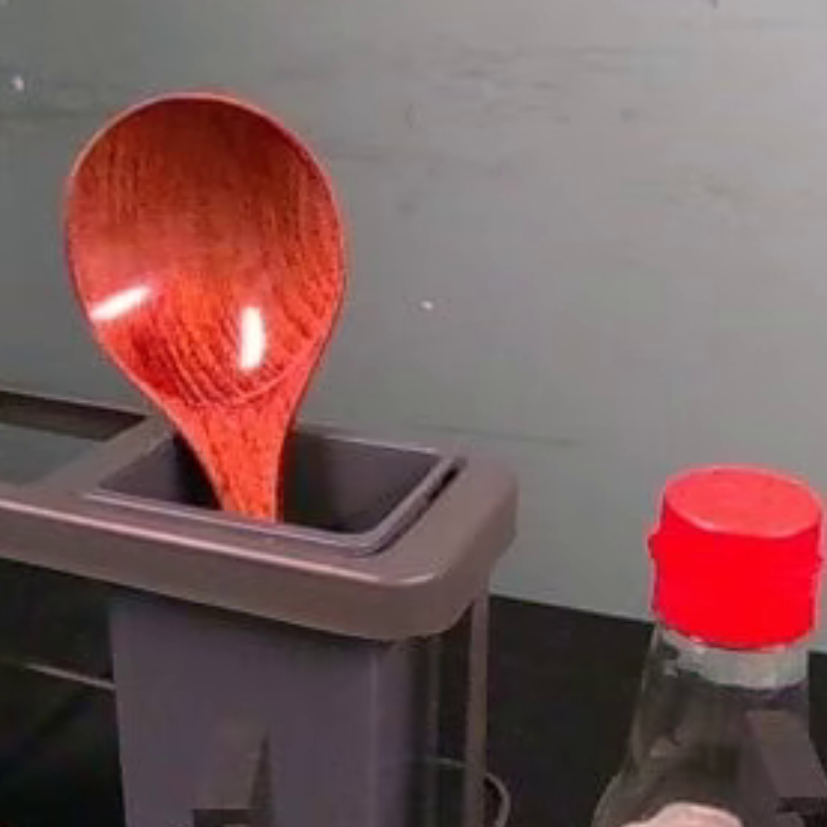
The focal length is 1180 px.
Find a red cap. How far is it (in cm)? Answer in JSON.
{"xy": [741, 529], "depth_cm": 19.9}
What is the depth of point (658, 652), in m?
0.22
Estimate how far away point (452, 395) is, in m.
0.83
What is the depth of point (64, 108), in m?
0.87
